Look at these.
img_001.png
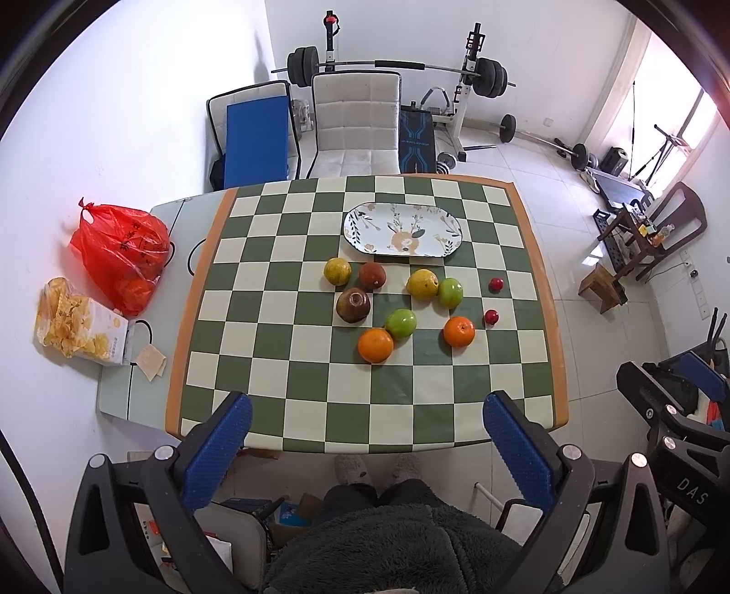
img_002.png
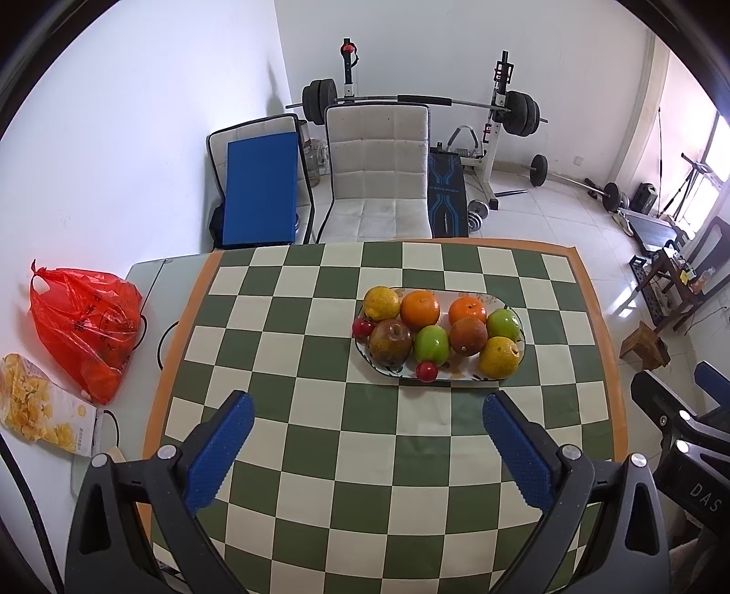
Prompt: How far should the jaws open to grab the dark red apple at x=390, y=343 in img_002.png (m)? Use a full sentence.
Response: The span of the dark red apple at x=390, y=343 in img_002.png from edge to edge is 0.06 m.

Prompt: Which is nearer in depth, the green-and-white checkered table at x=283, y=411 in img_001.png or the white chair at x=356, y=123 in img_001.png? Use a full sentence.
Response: In the comparison between the green-and-white checkered table at x=283, y=411 in img_001.png and the white chair at x=356, y=123 in img_001.png, the closer to the camera is the green-and-white checkered table.

